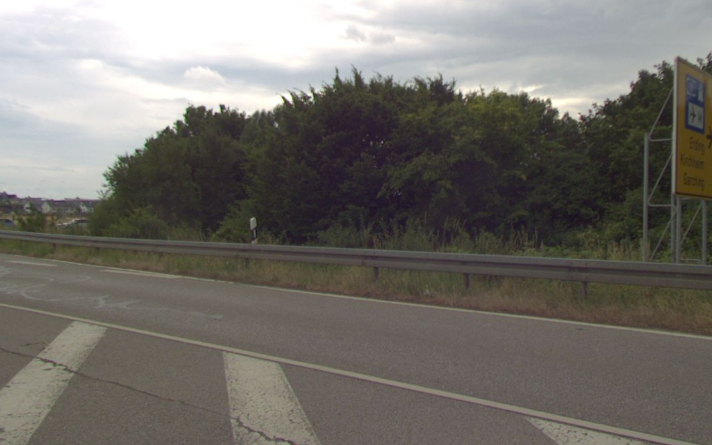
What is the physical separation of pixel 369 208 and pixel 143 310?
13856 millimetres

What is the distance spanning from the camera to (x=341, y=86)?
81.2 ft

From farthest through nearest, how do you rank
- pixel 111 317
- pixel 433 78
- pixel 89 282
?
pixel 433 78
pixel 89 282
pixel 111 317

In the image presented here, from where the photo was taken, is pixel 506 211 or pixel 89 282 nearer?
pixel 89 282

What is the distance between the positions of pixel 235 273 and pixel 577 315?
26.3ft

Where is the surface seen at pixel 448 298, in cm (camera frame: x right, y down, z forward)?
(143, 114, 1038)

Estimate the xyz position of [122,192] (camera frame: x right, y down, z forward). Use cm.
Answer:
(-1096, -140, 3149)

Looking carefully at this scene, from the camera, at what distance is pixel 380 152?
22.7 meters

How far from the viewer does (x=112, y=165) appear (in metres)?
31.1

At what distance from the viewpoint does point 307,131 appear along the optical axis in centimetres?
2298

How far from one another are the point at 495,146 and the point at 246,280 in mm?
11406

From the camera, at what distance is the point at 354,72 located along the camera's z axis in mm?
26360

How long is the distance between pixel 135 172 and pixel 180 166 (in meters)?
2.29

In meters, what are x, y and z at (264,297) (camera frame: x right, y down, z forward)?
(-1.58, 1.25, 11.58)

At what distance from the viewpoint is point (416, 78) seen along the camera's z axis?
27838 mm

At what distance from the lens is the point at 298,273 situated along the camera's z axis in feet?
44.7

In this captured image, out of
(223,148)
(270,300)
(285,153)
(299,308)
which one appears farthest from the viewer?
(223,148)

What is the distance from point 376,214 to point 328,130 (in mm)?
3658

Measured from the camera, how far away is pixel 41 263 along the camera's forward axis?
67.4 ft

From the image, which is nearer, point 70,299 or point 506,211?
point 70,299

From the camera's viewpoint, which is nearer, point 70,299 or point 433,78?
point 70,299

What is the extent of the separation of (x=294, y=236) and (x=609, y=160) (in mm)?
10250

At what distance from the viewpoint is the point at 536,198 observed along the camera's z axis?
20092 millimetres
